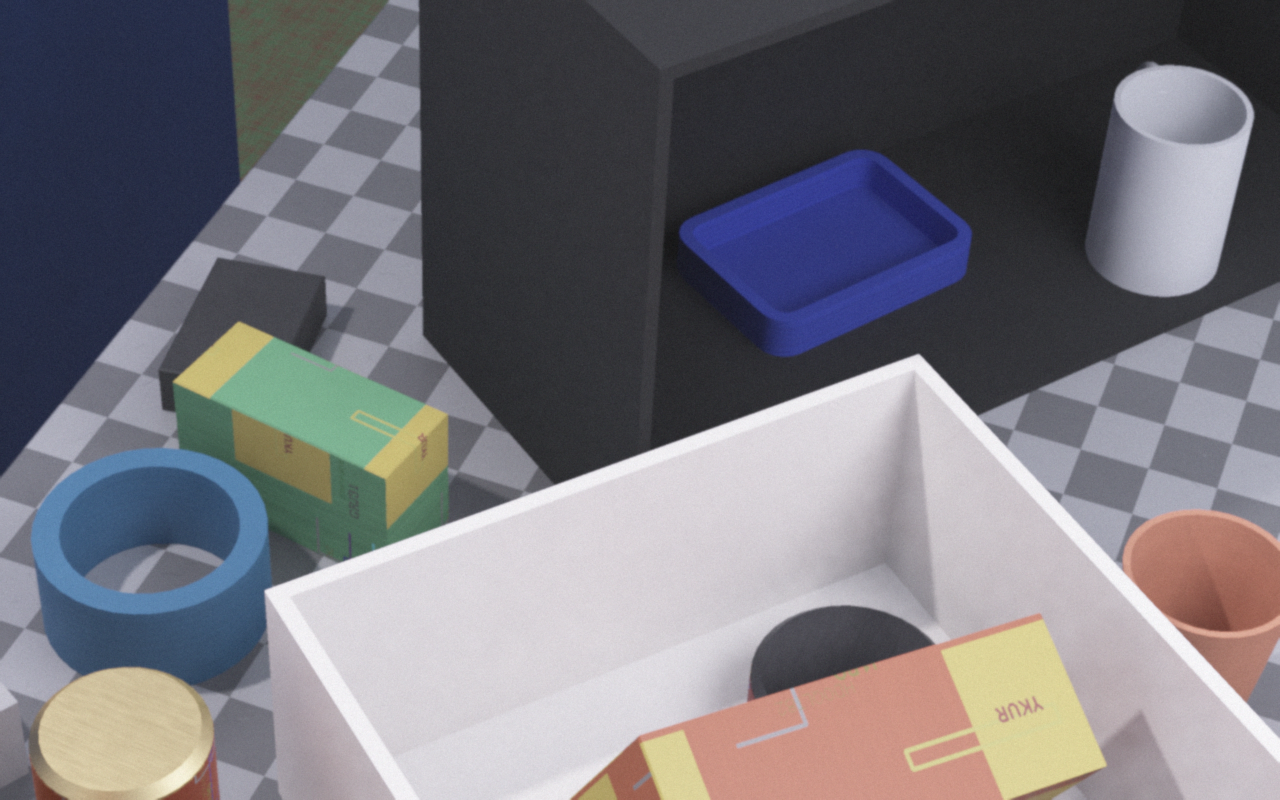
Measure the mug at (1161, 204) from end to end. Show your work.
True span ≈ 11.3 cm
Edges: (1142, 293), (1192, 68)
Span in pixels = √((1192 - 1142)² + (293 - 68)²) = 230 px
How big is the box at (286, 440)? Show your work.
True span ≈ 13.2 cm
Edges: (174, 391), (447, 512)
Span in pixels = √((447 - 174)² + (512 - 391)²) = 299 px
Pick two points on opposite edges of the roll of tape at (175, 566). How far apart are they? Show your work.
True span ≈ 9.6 cm
Edges: (36, 575), (269, 560)
Span in pixels = √((269 - 36)² + (575 - 560)²) = 233 px
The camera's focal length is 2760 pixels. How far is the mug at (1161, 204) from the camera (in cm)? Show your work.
Depth = focal length × true span / span in pixels = 2760 × 11.3 / 230 = 135.6 cm
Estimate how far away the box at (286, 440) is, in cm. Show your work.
Depth = focal length × true span / span in pixels = 2760 × 13.2 / 299 = 121.8 cm
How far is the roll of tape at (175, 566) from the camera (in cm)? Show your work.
Depth = focal length × true span / span in pixels = 2760 × 9.6 / 233 = 113.7 cm
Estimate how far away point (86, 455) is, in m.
1.27
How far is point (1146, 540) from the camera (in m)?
1.15
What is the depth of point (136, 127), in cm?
179.7
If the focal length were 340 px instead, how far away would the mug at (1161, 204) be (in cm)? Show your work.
Depth = focal length × true span / span in pixels = 340 × 11.3 / 230 = 16.7 cm
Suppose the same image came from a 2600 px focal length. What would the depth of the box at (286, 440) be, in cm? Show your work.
Depth = focal length × true span / span in pixels = 2600 × 13.2 / 299 = 114.8 cm
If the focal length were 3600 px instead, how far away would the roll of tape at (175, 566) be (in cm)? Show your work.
Depth = focal length × true span / span in pixels = 3600 × 9.6 / 233 = 148.3 cm
